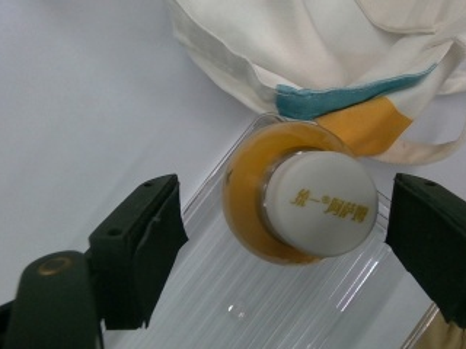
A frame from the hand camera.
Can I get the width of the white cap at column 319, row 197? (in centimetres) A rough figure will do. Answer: Just about 3 cm.
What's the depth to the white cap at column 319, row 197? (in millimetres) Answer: Depth: 84 mm.
